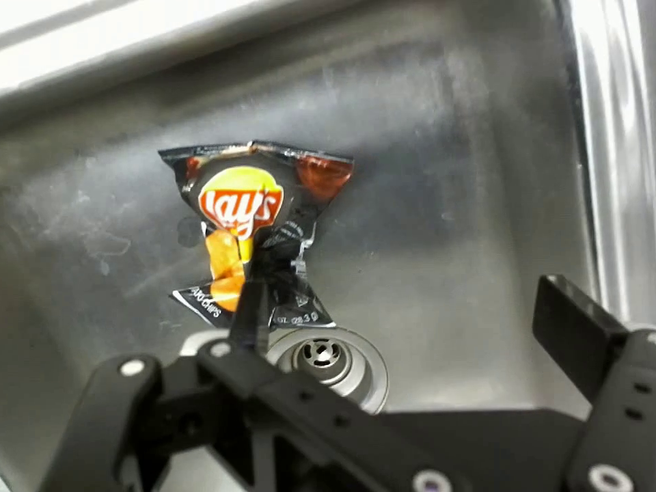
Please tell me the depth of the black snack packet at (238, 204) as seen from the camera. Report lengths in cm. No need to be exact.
30 cm
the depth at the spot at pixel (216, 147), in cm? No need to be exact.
32 cm
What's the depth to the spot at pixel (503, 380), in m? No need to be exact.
0.43 m
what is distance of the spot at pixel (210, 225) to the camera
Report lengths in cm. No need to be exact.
33 cm
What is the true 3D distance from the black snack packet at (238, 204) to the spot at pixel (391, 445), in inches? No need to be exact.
10 in
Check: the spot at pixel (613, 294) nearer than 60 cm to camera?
yes
